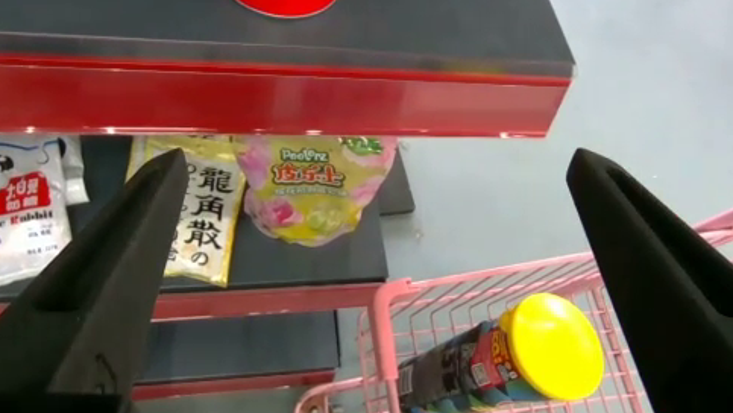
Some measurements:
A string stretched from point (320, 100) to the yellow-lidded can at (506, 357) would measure 8.2 in.
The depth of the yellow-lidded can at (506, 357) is 13.4 in.
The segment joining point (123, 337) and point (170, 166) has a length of 1.6 in.
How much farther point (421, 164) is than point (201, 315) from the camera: 31.1 in.
